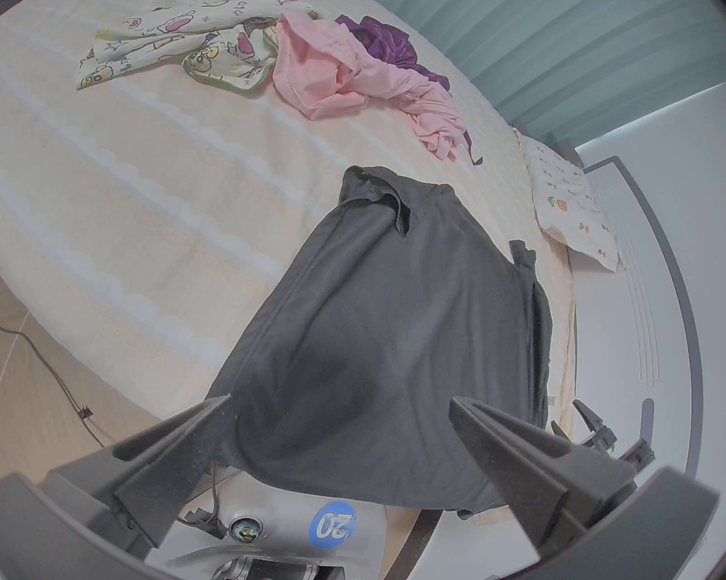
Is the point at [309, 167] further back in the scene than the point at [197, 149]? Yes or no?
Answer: Yes
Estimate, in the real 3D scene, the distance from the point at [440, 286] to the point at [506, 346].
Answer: ~19.2cm
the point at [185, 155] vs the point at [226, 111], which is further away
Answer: The point at [226, 111]
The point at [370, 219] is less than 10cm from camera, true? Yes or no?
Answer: No
